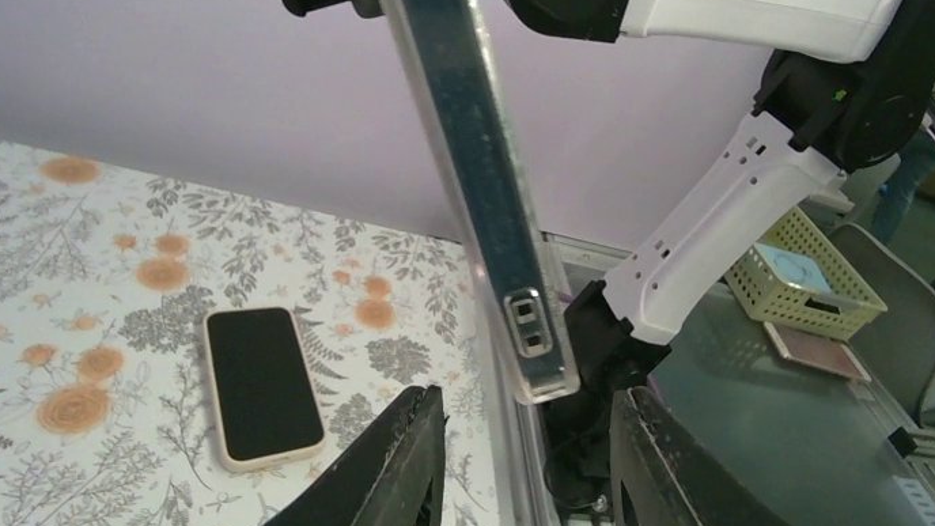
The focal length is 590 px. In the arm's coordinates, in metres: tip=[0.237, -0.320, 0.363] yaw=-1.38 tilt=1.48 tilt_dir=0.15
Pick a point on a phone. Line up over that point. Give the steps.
Phone: pixel (269, 426)
Where the gripper would land: (530, 419)
Error right in the picture ≈ -0.081 m
Error up in the picture ≈ 0.230 m
Picture right, in the arm's axes = (cos(yaw), sin(yaw)) = (cos(-1.38), sin(-1.38)) = (0.190, -0.982)
Picture up, in the arm's axes = (-sin(yaw), cos(yaw)) = (0.982, 0.190)
Move = error right × picture right + error up × picture up = -0.081 × (0.190, -0.982) + 0.230 × (0.982, 0.190) = (0.210, 0.123) m
Goal = tip + move = (0.237, -0.320) + (0.210, 0.123) = (0.447, -0.197) m
Length of the move = √(0.210² + 0.123²) = 0.243 m
Lined up already (within 0.02 m)? 0.243 ≥ 0.02, so no
